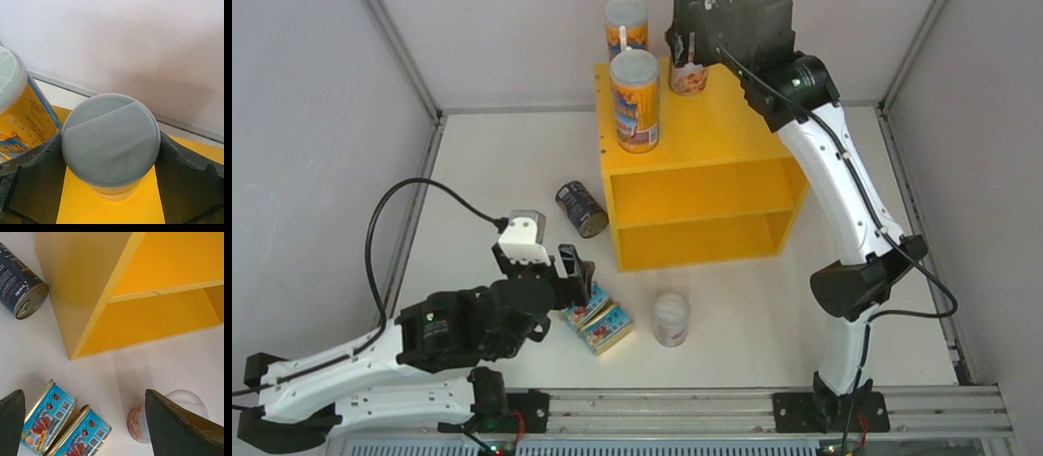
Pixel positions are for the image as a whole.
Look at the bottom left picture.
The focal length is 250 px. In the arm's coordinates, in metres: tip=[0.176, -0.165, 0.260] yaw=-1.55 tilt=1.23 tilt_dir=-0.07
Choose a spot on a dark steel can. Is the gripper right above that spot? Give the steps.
Dark steel can: pixel (8, 278)
Going straight down, the gripper lands at: (50, 428)
Gap right in the picture ≈ -0.074 m
Gap up in the picture ≈ 0.216 m
Picture right, in the arm's axes = (cos(yaw), sin(yaw)) = (cos(-1.55), sin(-1.55)) = (0.021, -1.000)
Picture up, in the arm's axes = (-sin(yaw), cos(yaw)) = (1.000, 0.021)
Move = gap right · picture right + gap up · picture up = -0.074 · (0.021, -1.000) + 0.216 · (1.000, 0.021) = (0.214, 0.079) m
Target = tip + move = (0.176, -0.165) + (0.214, 0.079) = (0.390, -0.086) m
Length of the move = √(0.214² + 0.079²) = 0.228 m
Lined up (within 0.02 m)? 0.228 ≥ 0.02, so no
